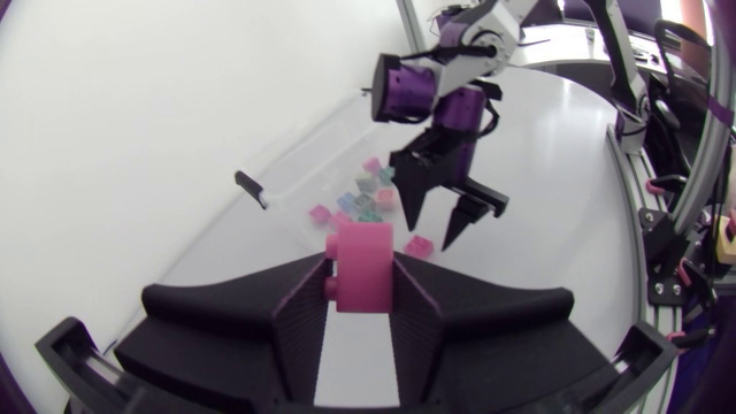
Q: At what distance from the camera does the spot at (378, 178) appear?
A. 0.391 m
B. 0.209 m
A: A. 0.391 m
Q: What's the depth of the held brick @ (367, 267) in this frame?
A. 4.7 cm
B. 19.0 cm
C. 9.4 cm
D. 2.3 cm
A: C. 9.4 cm
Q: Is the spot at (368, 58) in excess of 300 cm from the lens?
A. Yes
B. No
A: B. No
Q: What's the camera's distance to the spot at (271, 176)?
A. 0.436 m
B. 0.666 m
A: A. 0.436 m
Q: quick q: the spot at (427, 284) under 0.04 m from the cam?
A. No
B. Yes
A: A. No
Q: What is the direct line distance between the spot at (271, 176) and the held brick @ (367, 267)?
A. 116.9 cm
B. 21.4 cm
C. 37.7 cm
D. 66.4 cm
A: C. 37.7 cm
